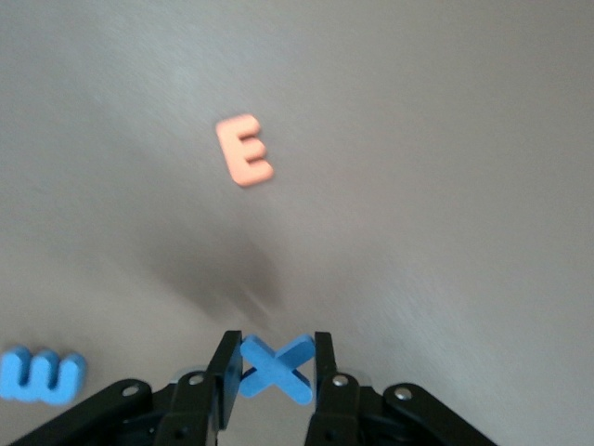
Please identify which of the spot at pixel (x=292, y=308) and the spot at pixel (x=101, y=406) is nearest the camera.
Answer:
spot at pixel (x=101, y=406)
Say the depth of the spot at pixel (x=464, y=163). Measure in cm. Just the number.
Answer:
20.2
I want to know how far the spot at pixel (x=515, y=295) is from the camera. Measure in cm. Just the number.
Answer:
21.5
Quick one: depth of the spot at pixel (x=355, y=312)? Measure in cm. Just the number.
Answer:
20.5
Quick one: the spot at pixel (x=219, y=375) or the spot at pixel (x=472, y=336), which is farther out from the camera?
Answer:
spot at pixel (x=472, y=336)
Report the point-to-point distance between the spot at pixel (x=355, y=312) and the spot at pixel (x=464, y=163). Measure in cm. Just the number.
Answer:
10.4
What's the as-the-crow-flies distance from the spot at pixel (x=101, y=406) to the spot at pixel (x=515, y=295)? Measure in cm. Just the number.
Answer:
21.8
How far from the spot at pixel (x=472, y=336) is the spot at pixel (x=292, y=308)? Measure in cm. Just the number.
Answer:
11.1
